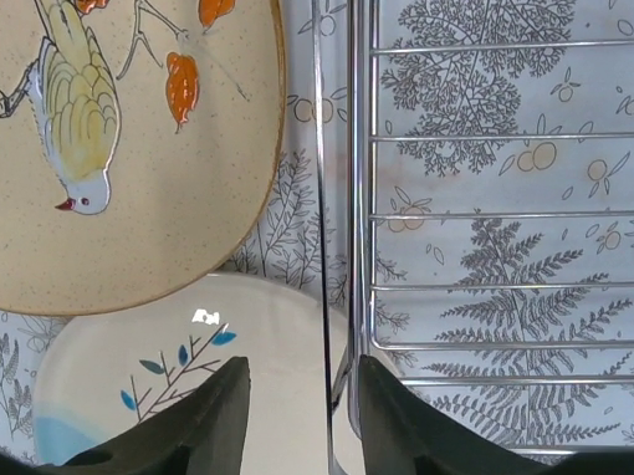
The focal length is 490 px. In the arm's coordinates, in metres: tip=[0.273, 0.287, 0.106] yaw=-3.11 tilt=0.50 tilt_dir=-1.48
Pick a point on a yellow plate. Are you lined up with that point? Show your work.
Yellow plate: pixel (167, 142)
Where the gripper would land: (311, 275)
Gap right in the image ≈ -0.060 m
Gap up in the image ≈ 0.061 m
Image right, in the arm's axes = (cos(yaw), sin(yaw)) = (cos(-3.11), sin(-3.11)) = (-1.000, -0.032)
Image up, in the arm's axes = (-sin(yaw), cos(yaw)) = (0.032, -1.000)
Move = gap right × image right + gap up × image up = -0.060 × (-1.000, -0.032) + 0.061 × (0.032, -1.000) = (0.062, -0.059) m
New position = tip + move = (0.273, 0.287) + (0.062, -0.059) = (0.335, 0.228) m
Length of the move = √(0.062² + (-0.059)²) = 0.086 m
Lined up (within 0.02 m)? 0.086 ≥ 0.02, so no
